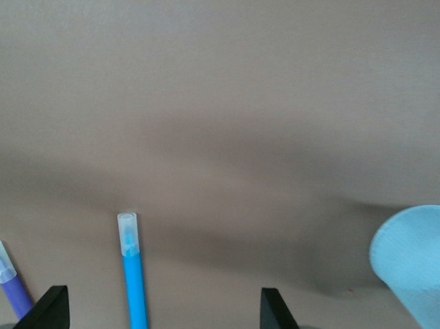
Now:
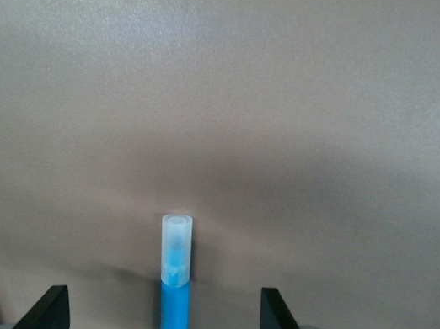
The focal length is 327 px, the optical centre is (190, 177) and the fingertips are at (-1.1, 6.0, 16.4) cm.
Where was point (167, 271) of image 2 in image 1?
[123, 247]
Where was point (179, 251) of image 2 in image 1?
[129, 234]
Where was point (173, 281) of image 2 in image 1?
[127, 253]
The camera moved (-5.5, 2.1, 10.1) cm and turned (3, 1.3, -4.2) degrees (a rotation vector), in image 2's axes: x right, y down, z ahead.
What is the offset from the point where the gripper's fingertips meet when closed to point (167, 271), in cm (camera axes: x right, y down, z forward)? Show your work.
Same point in image 1: (123, 247)
Lens distortion: small
Corrected for the turn = (123, 247) rotated by (-3, -1.3, 4.2) degrees = (109, 260)
Shift in x = 109 − 167 = -58 px
Pixels from centre = 109 − 190 = -81 px
Depth = (focal length × move right − pixels from centre × move ahead) ÷ shift = (327 × (-5.5) − (-81) × 10.1) ÷ (-58) = (-1798.5 − (-818.1)) ÷ (-58) = -980.4 ÷ (-58) = 16.9 cm
Right of the camera = (x − centre x) × depth ÷ focal length = (167 − 190) × 16.9 ÷ 327 = -1.2 cm
Down from the camera = (y − centre y) × depth ÷ focal length = (271 − 177) × 16.9 ÷ 327 = 4.9 cm
Offset = (right, down, depth) − fingertips = (-1.2, 4.9, 16.9) − (-1.1, 6.0, 16.4) = (-0.1, -1.1, 0.5) cm
Would closing now pinch that exact spot? maybe
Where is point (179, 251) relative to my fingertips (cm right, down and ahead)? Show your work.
Same point in image 1: (129, 234)
Lens distortion: small
Corrected for the turn = (129, 234) rotated by (-3, -1.3, 4.2) degrees = (116, 247)
Shift in x = 116 − 179 = -63 px
Pixels from centre = 116 − 190 = -74 px
Depth = (focal length × move right − pixels from centre × move ahead) ÷ shift = (327 × (-5.5) − (-74) × 10.1) ÷ (-63) = (-1798.5 − (-747.4)) ÷ (-63) = -1051.1 ÷ (-63) = 16.7 cm
Right of the camera = (x − centre x) × depth ÷ focal length = (179 − 190) × 16.7 ÷ 327 = -0.6 cm
Down from the camera = (y − centre y) × depth ÷ focal length = (251 − 177) × 16.7 ÷ 327 = 3.8 cm
Offset = (right, down, depth) − fingertips = (-0.6, 3.8, 16.7) − (-1.1, 6.0, 16.4) = (0.5, -2.2, 0.3) cm
Would closing now pinch that exact spot? no
